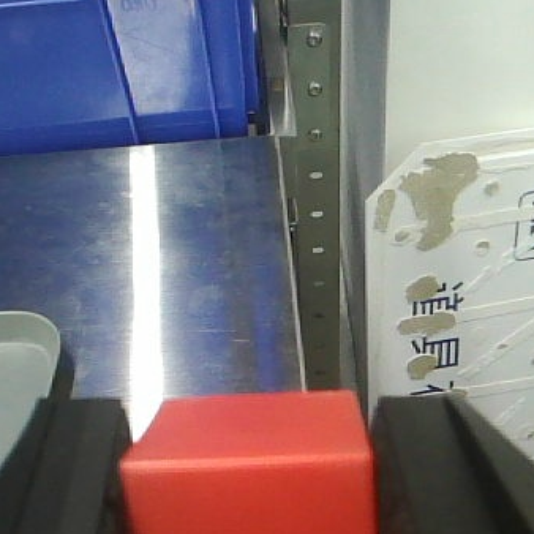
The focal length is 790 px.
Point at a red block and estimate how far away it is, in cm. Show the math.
Position in the image: (247, 479)
Endpoints: (128, 530), (377, 514)
Size in pixels = sqrt((377 - 128)^2 + (530 - 514)^2) = 250 px
True size: about 3.2 cm
Depth = focal length * true size / size in pixels = 790 * 3.2 / 250 = 10.1 cm
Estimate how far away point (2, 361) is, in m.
0.42
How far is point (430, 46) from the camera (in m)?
0.78
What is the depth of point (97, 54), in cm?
54.8
